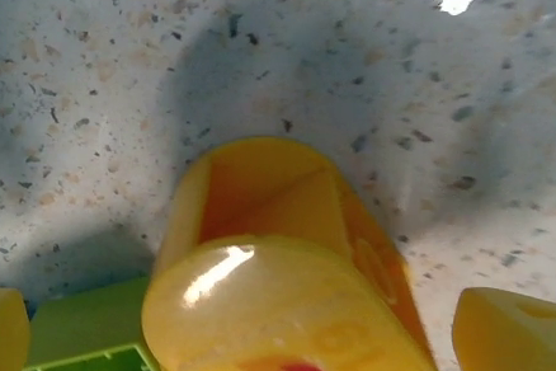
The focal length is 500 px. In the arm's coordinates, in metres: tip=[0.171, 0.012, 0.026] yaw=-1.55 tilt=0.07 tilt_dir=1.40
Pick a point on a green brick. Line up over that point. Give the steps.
Green brick: pixel (98, 365)
Where the gripper would land: (239, 313)
Gap right in the image: about -0.029 m
Gap up in the image: about -0.017 m
Image right, in the arm's axes = (cos(yaw), sin(yaw)) = (cos(-1.55), sin(-1.55)) = (0.021, -1.000)
Image up, in the arm's axes = (-sin(yaw), cos(yaw)) = (1.000, 0.021)
Move = gap right * image right + gap up * image up = -0.029 * (0.021, -1.000) + (-0.017) * (1.000, 0.021) = (-0.018, 0.029) m
Target = tip + move = (0.171, 0.012) + (-0.018, 0.029) = (0.153, 0.041) m
Distance to move = sqrt((-0.018)^2 + 0.029^2) = 0.034 m
Lined up already (within 0.02 m)? 0.034 >= 0.02, so no
